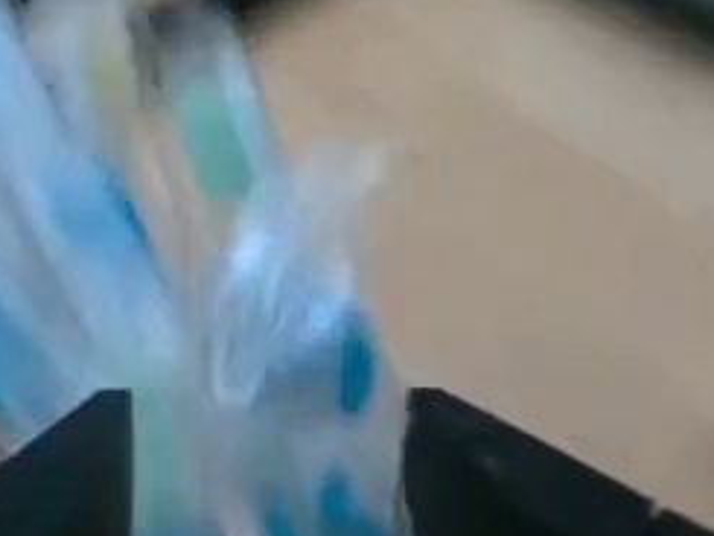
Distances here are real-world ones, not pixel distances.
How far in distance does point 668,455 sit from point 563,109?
0.17 m

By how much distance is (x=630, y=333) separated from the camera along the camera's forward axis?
1.079 ft

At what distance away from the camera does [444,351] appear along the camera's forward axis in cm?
34.5

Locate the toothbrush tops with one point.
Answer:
(202, 289)

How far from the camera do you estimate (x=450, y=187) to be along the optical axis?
0.40 metres

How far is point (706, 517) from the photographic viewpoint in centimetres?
28.1

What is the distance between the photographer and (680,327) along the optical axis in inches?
12.83

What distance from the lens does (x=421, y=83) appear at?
18.02 inches

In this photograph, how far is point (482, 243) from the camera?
14.81 inches

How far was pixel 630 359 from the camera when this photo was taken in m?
0.32

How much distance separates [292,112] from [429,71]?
69 millimetres

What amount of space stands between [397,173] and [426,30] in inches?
4.11

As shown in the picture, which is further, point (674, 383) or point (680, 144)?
point (680, 144)

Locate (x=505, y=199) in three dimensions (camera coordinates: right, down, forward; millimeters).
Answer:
(56, -27, 389)

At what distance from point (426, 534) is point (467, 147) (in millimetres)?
328

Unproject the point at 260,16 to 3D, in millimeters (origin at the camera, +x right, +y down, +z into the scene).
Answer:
(-58, -148, 549)
